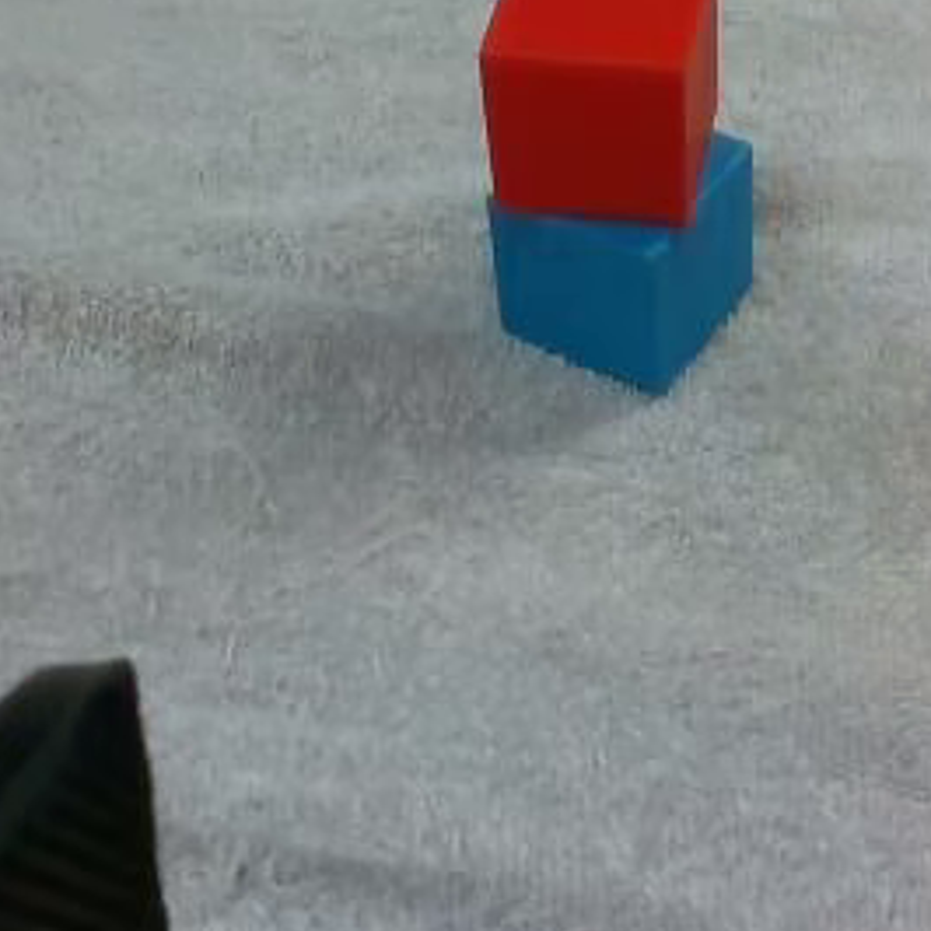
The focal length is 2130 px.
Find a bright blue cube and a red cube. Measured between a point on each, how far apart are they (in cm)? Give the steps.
Bright blue cube: pixel (617, 295), depth ≈ 42.4 cm
Red cube: pixel (603, 29), depth ≈ 40.0 cm
Offset across the image ≈ 5.0 cm
Depth offset = 42.4 − 40.0 = 2.4 cm
Distance = √(offset across the image² + depth offset²) = √(5.0² + 2.4²) = 5.5 cm
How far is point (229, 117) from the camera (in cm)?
50.5
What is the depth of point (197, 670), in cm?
39.5
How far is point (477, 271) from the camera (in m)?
0.465
